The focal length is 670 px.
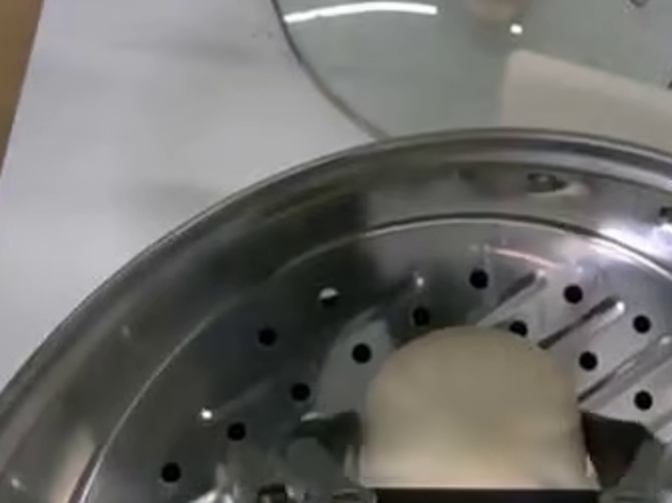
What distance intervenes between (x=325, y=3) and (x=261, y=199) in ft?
0.866

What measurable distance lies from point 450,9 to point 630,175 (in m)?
0.274

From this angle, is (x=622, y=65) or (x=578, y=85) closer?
(x=578, y=85)

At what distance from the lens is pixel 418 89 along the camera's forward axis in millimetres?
404

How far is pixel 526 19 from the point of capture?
0.408 metres

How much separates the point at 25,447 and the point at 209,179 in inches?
10.04

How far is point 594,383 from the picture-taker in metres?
0.223

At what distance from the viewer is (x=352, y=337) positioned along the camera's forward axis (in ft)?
0.759

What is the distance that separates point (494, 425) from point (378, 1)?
297 mm

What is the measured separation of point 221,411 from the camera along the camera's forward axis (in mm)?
231

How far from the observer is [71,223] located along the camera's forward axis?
411 millimetres

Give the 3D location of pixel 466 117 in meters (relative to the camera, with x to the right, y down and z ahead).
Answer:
(0.079, -0.081, 0.398)

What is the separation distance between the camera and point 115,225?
40.8cm

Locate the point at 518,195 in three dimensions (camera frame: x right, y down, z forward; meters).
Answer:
(0.058, -0.018, 0.206)

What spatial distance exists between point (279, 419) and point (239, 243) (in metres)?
0.066

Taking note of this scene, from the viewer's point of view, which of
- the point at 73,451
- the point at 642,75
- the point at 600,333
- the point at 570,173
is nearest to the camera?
the point at 570,173

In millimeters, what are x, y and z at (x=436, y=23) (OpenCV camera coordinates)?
(63, -142, 412)

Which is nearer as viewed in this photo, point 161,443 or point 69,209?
point 161,443

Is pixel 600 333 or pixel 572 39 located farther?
pixel 572 39

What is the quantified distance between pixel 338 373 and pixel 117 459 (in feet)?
0.248

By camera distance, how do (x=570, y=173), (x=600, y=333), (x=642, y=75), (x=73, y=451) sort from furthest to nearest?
(x=642, y=75)
(x=600, y=333)
(x=73, y=451)
(x=570, y=173)

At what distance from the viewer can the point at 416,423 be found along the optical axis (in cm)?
22.2

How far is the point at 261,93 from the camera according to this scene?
41.7 centimetres
